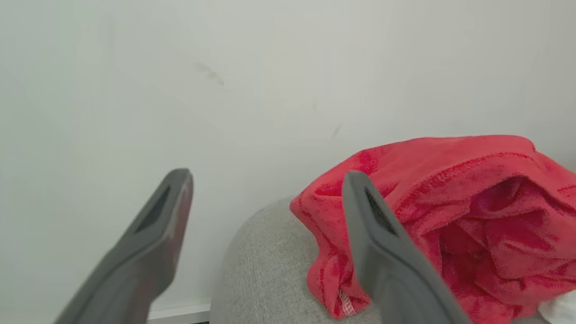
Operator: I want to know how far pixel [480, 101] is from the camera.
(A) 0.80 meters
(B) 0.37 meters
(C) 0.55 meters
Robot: C
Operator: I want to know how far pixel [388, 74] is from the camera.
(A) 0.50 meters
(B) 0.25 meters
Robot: A
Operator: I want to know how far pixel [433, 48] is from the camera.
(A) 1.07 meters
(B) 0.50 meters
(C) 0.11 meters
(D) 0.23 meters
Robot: B
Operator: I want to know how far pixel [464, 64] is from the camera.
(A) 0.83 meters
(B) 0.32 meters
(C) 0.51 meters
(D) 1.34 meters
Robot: C
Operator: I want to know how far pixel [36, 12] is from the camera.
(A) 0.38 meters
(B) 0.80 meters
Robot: A
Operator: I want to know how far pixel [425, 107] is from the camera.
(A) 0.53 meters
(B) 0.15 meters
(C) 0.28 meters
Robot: A
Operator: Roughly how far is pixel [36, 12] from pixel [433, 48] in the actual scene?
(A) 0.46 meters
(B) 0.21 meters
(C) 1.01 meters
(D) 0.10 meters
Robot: A
